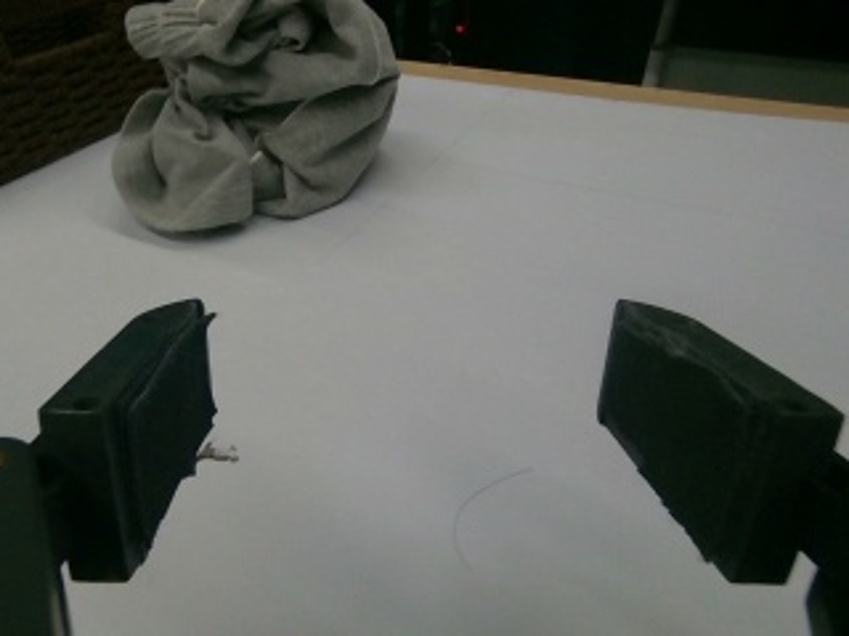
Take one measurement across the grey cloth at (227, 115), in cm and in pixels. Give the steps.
Actual span ≈ 15.4 cm
Endpoints: (128, 115), (388, 115)
Apparent span = 388 - 128 = 260 px
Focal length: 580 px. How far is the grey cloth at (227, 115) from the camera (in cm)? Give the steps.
Distance = focal length · actual span / apparent span = 580 · 15.4 / 260 = 34.4 cm
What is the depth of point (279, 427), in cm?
21.3
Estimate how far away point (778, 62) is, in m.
1.42
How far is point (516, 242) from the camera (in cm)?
29.6
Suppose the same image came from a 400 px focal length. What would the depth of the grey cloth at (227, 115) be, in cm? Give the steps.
Distance = focal length · actual span / apparent span = 400 · 15.4 / 260 = 23.7 cm
